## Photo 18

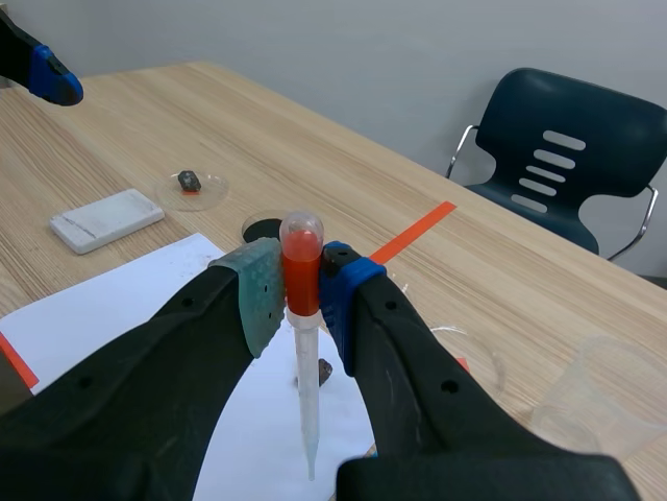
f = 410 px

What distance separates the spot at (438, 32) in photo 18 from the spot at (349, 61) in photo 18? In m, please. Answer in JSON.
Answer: {"value_m": 0.243}
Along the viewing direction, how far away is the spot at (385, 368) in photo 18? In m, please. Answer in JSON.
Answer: {"value_m": 0.079}
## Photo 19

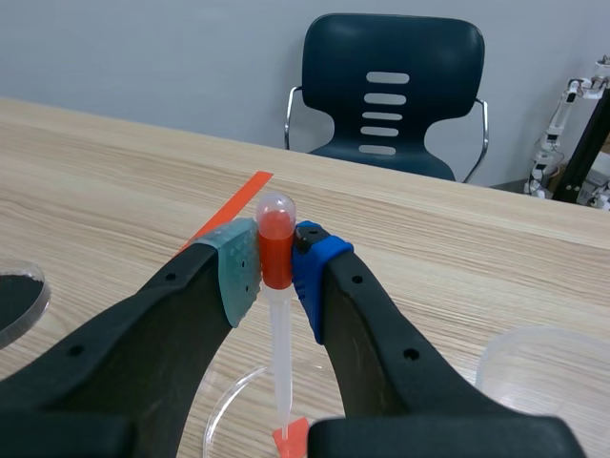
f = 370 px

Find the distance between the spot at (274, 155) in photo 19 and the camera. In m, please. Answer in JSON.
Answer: {"value_m": 0.469}
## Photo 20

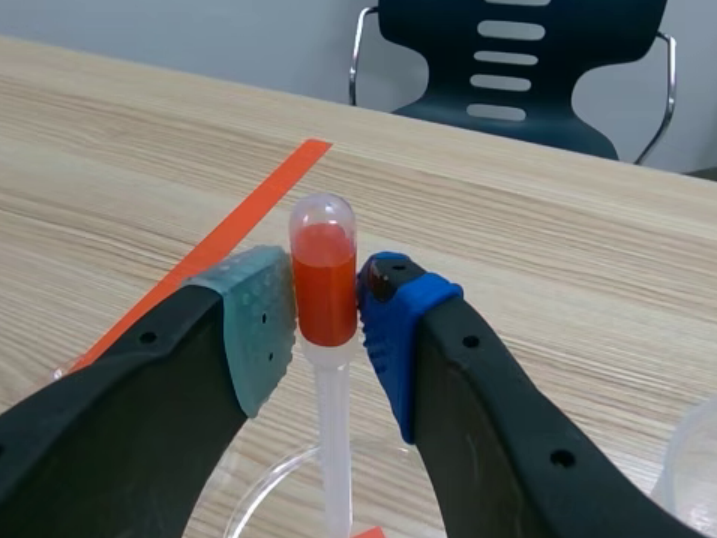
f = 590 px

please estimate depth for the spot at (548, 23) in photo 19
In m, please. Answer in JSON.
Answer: {"value_m": 1.196}
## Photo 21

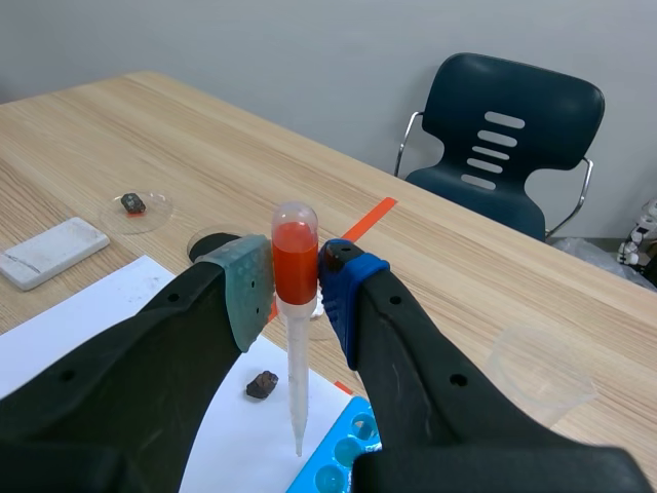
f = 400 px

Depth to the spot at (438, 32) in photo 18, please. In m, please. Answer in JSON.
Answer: {"value_m": 1.055}
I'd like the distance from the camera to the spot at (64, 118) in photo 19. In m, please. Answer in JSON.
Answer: {"value_m": 0.545}
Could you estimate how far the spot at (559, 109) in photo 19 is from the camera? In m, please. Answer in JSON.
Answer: {"value_m": 1.377}
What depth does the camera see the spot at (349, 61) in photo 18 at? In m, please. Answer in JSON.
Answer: {"value_m": 1.119}
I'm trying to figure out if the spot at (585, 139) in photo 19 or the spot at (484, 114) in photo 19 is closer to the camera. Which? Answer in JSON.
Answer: {"value": "spot at (484, 114) in photo 19"}
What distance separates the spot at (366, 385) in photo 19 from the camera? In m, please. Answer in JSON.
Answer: {"value_m": 0.070}
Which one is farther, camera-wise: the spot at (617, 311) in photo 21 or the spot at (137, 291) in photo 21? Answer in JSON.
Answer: {"value": "spot at (617, 311) in photo 21"}
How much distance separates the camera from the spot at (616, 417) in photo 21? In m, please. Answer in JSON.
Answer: {"value_m": 0.406}
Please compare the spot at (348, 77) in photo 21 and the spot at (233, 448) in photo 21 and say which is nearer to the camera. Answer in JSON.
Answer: {"value": "spot at (233, 448) in photo 21"}
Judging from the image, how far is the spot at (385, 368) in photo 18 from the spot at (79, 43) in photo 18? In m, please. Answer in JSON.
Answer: {"value_m": 1.394}
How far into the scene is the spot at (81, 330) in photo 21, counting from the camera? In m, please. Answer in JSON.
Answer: {"value_m": 0.398}
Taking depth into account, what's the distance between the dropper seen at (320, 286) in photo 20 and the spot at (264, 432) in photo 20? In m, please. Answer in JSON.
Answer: {"value_m": 0.145}
